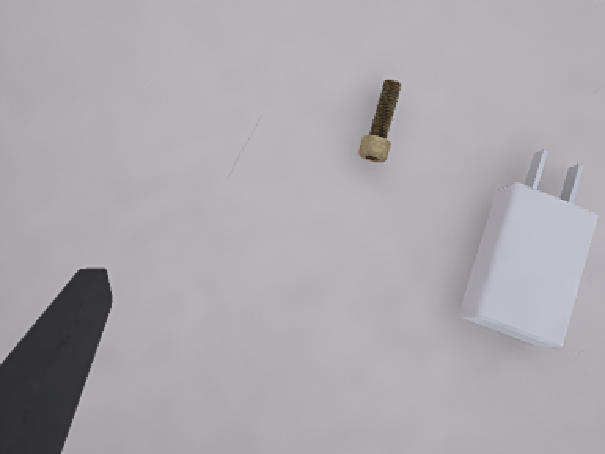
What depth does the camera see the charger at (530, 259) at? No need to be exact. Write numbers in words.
Twenty centimetres.
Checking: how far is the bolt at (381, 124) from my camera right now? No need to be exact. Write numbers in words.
Twenty-one centimetres.
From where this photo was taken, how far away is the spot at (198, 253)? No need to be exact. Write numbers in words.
Twenty centimetres.
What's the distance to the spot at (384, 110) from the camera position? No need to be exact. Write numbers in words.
Twenty-one centimetres.
